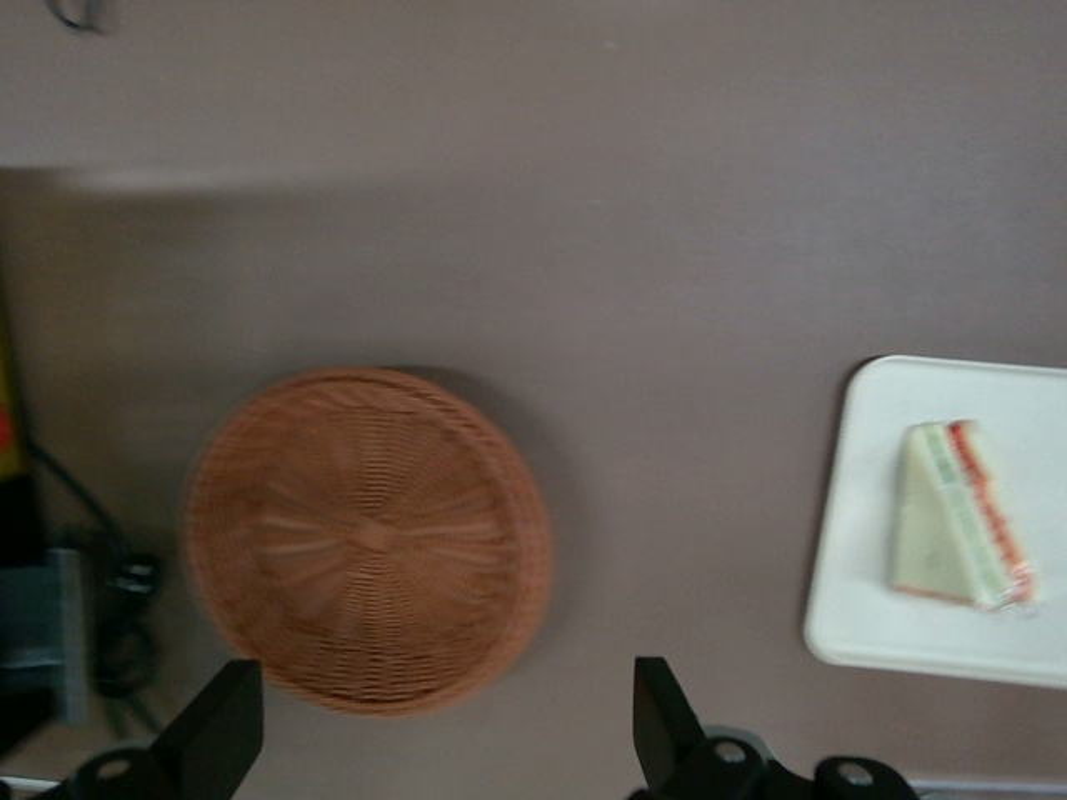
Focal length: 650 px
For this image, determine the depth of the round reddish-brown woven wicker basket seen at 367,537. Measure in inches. 21.3 in
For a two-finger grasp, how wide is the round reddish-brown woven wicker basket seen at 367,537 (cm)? 28.7 cm
